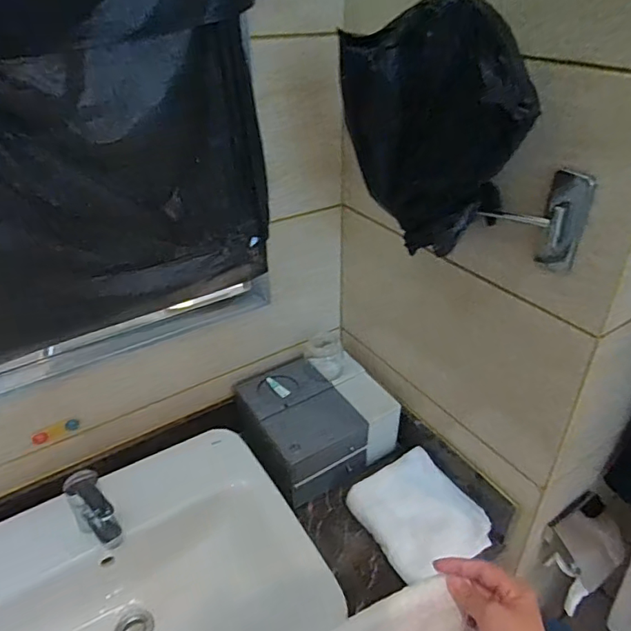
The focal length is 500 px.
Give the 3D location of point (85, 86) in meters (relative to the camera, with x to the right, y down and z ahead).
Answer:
(-0.286, -0.286, 0.641)

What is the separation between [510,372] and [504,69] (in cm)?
46.4

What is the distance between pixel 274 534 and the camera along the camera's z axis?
82.8cm

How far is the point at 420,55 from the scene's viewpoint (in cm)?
53.4

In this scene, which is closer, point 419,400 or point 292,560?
point 292,560

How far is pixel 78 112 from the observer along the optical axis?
652 millimetres

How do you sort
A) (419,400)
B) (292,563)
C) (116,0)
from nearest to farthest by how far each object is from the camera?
(116,0)
(292,563)
(419,400)

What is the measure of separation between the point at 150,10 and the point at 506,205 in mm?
510

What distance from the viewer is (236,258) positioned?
88.0 cm

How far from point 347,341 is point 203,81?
625 millimetres

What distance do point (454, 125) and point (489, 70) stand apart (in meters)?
0.070

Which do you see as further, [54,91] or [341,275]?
[341,275]

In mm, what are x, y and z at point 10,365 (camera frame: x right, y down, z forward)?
(-469, 76, 810)

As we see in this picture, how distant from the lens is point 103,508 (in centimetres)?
74.0

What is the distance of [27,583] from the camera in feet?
2.564

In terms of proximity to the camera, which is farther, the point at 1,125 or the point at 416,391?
the point at 416,391

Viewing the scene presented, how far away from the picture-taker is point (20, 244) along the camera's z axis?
701mm

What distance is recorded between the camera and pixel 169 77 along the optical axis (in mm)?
680

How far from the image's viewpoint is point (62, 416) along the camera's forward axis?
34.79 inches

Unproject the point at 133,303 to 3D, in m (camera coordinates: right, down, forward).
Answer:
(-0.291, -0.020, 0.827)

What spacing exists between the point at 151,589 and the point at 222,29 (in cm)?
85.9

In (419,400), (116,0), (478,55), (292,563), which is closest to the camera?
(478,55)

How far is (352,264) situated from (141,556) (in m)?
0.648
